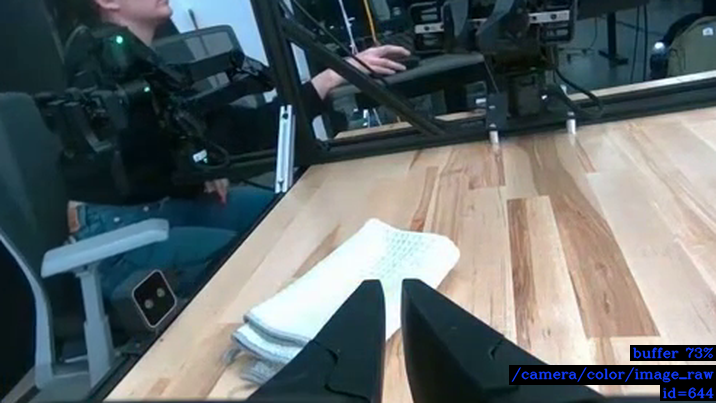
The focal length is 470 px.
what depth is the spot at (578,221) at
45.3 cm
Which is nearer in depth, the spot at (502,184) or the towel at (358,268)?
the towel at (358,268)
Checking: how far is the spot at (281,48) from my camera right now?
73.3 cm
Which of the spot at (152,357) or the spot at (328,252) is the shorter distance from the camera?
the spot at (152,357)
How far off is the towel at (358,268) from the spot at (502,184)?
23.3 cm
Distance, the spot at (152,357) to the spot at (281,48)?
50.1 cm
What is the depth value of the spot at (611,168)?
54.2 cm
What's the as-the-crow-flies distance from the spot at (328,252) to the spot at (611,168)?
33.7 cm
